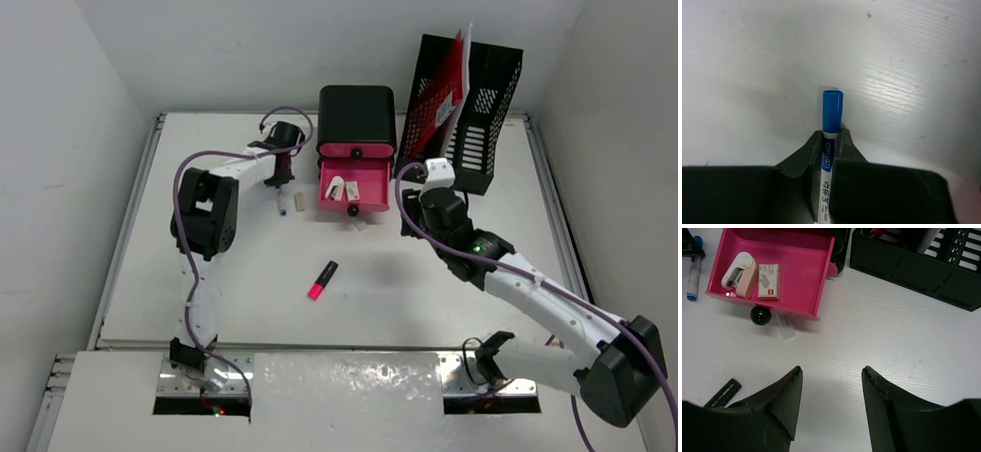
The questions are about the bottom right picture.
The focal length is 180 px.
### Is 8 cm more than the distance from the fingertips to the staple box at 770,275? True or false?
False

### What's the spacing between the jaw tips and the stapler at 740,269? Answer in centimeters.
23.2

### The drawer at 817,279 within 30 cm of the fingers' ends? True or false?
True

